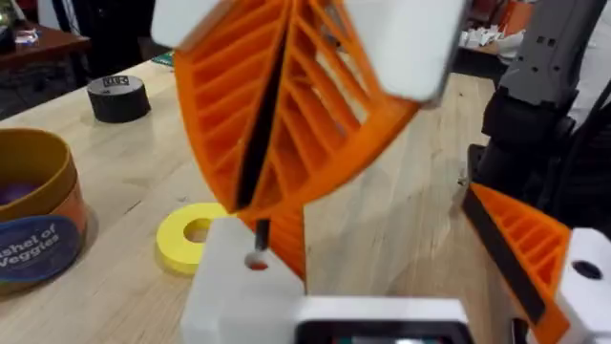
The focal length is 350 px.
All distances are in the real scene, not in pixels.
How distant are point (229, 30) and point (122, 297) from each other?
28.5cm

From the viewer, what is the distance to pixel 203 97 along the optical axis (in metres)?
0.132

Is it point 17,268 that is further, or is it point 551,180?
point 551,180

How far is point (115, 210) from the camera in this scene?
0.404 metres

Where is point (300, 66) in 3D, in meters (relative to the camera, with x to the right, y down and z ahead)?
(-0.001, -0.037, 0.119)

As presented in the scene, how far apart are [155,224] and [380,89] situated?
1.157ft

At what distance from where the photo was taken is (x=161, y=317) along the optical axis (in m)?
0.301

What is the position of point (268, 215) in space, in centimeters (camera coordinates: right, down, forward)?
(-1.3, 1.5, 12.8)

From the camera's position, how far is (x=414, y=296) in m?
0.338

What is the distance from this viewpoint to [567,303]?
0.127 meters

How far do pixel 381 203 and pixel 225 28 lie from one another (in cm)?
35.9

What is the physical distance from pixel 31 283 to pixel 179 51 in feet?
0.972

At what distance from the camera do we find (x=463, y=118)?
26.42 inches

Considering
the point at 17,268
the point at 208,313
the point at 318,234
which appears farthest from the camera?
the point at 318,234

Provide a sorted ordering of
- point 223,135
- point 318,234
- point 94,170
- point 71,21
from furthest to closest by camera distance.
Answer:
point 71,21 > point 94,170 > point 318,234 > point 223,135

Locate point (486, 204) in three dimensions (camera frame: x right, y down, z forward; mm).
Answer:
(108, 17, 204)

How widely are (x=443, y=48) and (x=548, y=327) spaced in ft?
0.382

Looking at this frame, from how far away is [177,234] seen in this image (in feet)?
1.179

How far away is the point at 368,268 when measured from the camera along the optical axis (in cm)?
36.0

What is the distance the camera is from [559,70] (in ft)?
1.103

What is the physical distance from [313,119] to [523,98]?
0.348m

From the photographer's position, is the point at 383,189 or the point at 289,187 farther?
the point at 383,189

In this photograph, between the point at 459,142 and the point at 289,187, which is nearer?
the point at 289,187
